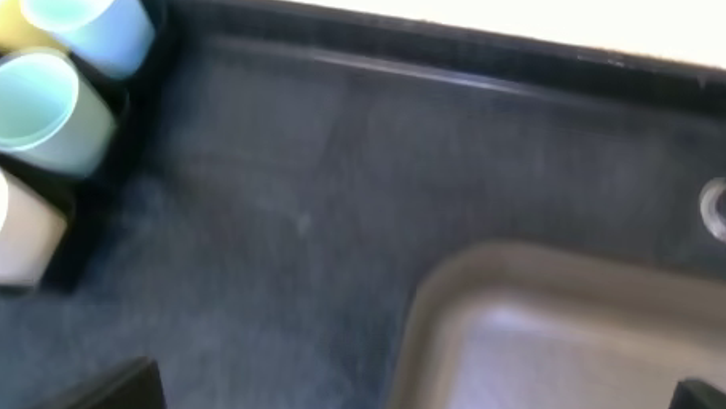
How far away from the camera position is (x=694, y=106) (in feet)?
1.247

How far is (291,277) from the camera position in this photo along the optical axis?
39.8 cm

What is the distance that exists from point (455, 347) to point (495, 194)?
0.394 feet

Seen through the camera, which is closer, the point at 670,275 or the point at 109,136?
the point at 670,275

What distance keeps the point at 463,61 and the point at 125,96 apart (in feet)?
0.892

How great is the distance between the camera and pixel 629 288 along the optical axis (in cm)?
36.1

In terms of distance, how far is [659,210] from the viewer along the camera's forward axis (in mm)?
376

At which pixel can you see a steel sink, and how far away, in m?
[546, 339], 0.359 m

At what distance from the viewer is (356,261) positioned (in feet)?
1.297

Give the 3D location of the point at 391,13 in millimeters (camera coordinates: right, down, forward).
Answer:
(23, -145, 400)

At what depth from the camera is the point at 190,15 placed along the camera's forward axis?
0.463 meters

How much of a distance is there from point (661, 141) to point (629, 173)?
40 mm

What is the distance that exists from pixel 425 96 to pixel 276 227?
0.163m

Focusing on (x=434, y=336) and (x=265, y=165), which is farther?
(x=265, y=165)

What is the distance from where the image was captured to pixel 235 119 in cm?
45.5

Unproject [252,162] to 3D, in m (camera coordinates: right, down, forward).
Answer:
(-0.088, -0.034, 0.438)

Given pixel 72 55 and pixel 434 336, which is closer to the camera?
pixel 434 336

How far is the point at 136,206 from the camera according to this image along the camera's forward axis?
0.439m
